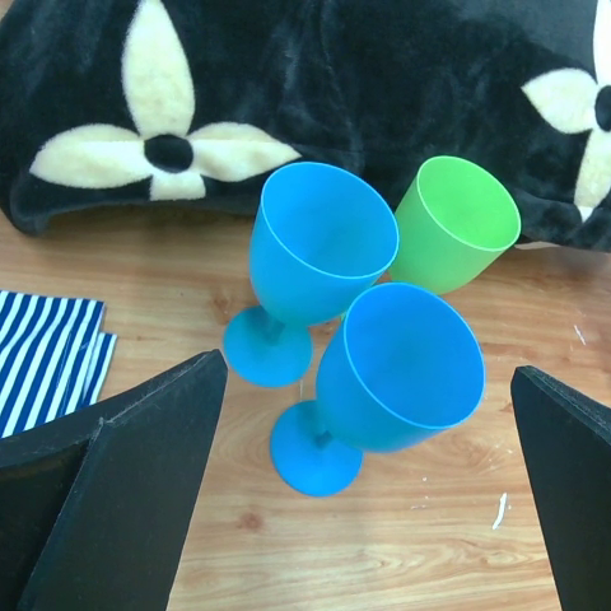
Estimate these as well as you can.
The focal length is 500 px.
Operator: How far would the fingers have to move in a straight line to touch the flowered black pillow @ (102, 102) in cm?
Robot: 26.5cm
